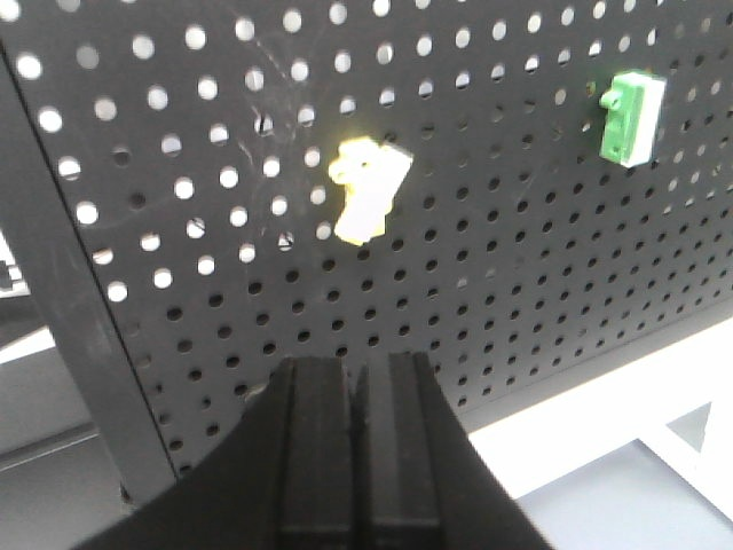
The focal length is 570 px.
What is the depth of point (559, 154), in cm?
25.2
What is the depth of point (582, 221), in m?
0.277
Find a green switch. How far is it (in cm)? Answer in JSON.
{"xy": [632, 100], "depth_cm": 23.6}
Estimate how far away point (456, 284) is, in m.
0.263
